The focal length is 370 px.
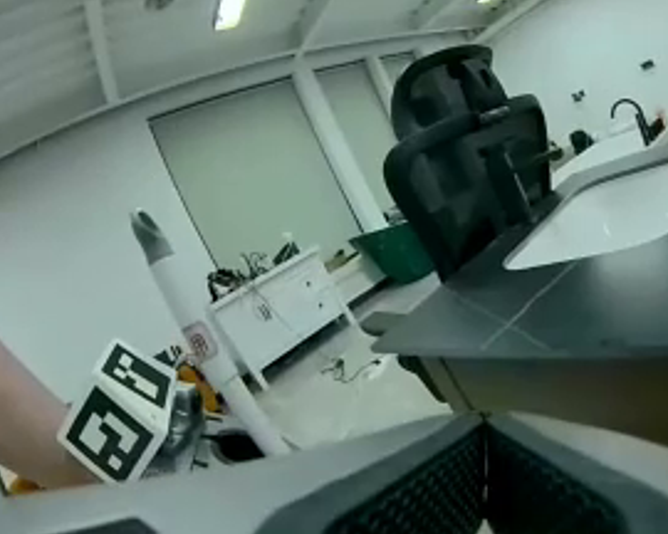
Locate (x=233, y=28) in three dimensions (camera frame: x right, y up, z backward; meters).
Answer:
(-1.038, 2.067, -3.170)

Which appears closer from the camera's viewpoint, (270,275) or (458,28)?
(270,275)

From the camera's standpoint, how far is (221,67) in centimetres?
346.4

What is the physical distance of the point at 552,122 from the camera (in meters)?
4.510

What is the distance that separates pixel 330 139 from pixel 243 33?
1.353 m

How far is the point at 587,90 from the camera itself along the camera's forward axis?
383.1cm

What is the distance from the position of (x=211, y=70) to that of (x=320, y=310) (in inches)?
95.02

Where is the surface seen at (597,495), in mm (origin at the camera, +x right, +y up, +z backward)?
(44, -45, -52)

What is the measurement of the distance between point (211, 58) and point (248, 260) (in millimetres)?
1938

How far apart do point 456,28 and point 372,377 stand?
4657mm

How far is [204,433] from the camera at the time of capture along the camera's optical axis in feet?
1.049

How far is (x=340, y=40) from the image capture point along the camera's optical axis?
3909 mm

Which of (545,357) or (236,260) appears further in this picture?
(236,260)

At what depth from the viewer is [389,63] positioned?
438.3 centimetres

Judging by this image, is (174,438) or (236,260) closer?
(174,438)

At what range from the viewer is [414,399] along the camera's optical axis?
71.84 inches

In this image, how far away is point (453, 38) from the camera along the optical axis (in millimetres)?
4587
